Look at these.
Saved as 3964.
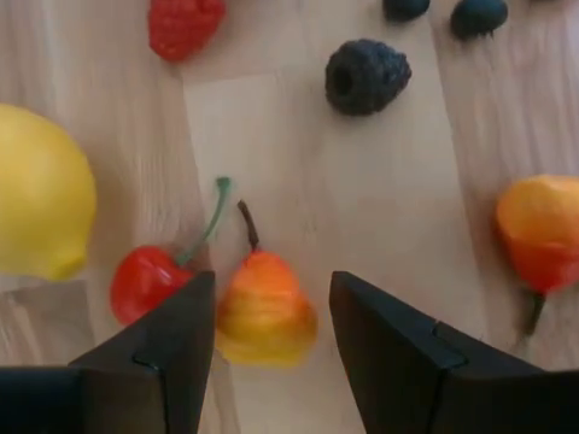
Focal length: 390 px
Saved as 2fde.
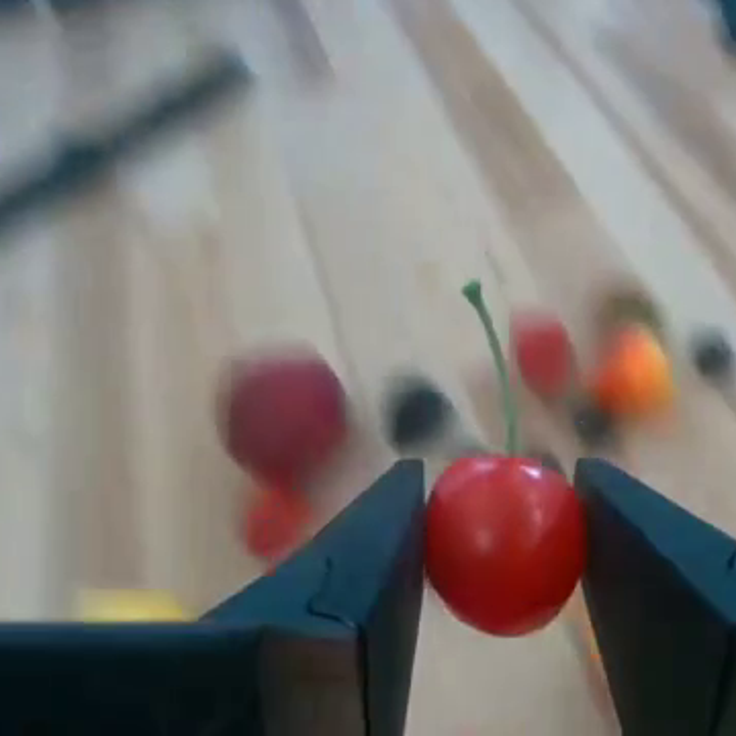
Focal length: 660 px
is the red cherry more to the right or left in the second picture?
Right
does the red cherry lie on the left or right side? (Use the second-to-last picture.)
Left
